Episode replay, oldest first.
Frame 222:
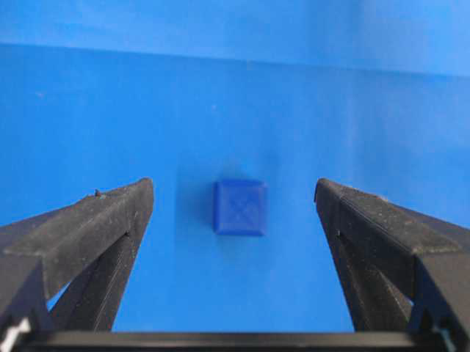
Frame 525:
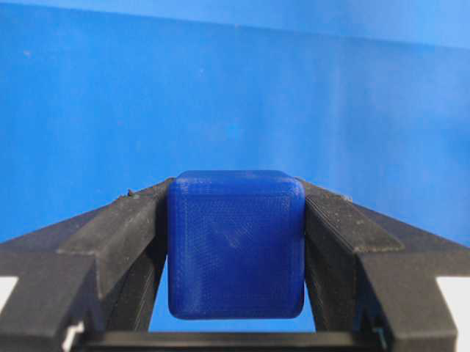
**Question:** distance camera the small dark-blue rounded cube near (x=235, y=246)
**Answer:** 12.6 centimeters.

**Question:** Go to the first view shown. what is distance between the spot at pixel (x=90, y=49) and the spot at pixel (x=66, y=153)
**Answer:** 8.3 centimeters.

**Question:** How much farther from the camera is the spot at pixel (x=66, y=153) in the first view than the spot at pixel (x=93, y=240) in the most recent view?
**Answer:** 25.8 centimeters.

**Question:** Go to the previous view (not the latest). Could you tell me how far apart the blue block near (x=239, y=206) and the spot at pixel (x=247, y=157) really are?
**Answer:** 5.5 centimeters.

